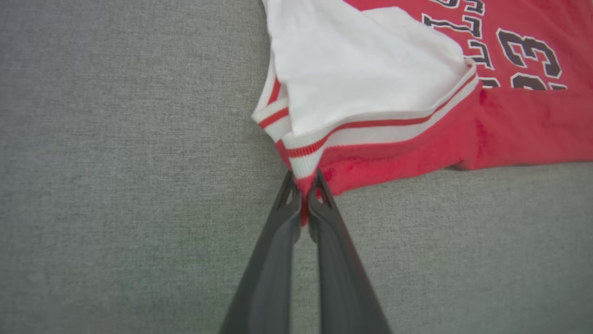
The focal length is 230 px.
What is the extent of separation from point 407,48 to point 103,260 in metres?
0.213

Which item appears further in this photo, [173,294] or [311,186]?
[173,294]

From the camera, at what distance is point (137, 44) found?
0.441 feet

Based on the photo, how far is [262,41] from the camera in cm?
15.0

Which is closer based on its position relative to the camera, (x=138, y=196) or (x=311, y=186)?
(x=311, y=186)

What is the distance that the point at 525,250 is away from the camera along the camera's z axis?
0.159 meters

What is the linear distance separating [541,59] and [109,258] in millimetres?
370

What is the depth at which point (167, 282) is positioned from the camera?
0.372 ft

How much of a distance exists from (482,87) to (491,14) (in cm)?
10.9

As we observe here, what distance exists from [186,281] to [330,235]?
0.297 feet

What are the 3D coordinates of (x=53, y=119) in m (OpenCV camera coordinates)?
(-0.132, -0.021, 0.117)

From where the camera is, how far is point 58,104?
0.119m

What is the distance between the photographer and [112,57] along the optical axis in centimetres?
13.0

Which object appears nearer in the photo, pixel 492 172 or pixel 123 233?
pixel 123 233

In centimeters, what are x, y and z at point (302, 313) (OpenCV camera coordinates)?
(0.3, 8.7, 12.4)

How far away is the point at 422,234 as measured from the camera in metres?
0.144

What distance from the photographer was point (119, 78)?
5.02 inches
